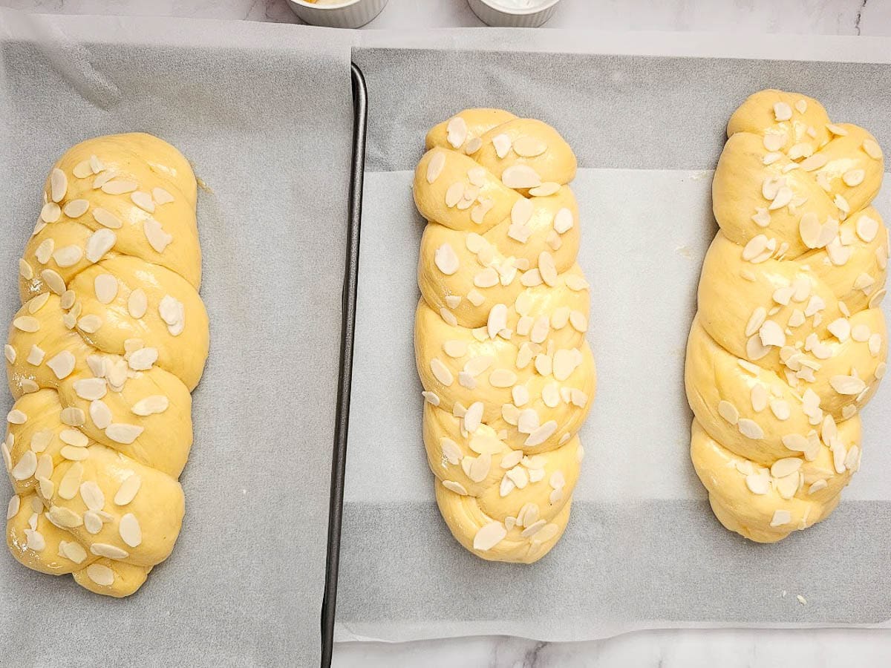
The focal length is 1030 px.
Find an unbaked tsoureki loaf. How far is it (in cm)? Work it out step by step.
Location: (503, 329)
Opposite edges: (491, 112), (513, 561)
Apparent span = √((513 − 491)² + (561 − 112)²) = 450 px
Actual span ≈ 27.0 cm
Distance from the camera = focal length × actual span / apparent span = 1030 × 27.0 / 450 = 61.8 cm
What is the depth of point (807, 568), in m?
0.65
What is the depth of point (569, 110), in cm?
67.9
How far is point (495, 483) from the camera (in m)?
0.61
